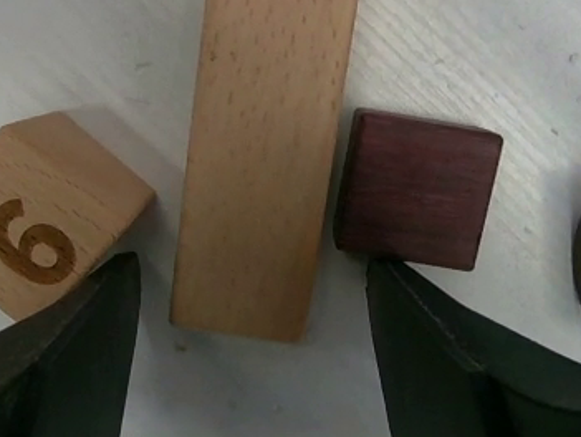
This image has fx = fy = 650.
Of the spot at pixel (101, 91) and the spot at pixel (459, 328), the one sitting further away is the spot at pixel (101, 91).
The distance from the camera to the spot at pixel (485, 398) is 3.0 in.
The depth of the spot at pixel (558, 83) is 5.6 in.
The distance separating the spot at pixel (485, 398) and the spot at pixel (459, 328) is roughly 0.9 in.
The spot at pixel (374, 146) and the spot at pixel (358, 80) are 0.7 in apart.
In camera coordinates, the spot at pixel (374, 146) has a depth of 5.2 in.
